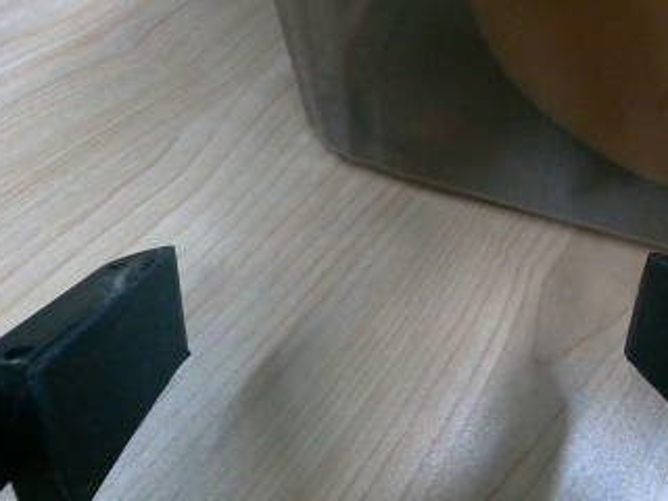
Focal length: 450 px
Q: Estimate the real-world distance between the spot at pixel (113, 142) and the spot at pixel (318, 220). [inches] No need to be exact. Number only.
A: 3
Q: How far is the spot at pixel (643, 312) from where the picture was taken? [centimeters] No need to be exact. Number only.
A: 8
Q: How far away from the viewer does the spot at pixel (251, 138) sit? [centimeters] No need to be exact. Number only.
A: 15
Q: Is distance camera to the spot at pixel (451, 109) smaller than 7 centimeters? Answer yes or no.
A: No
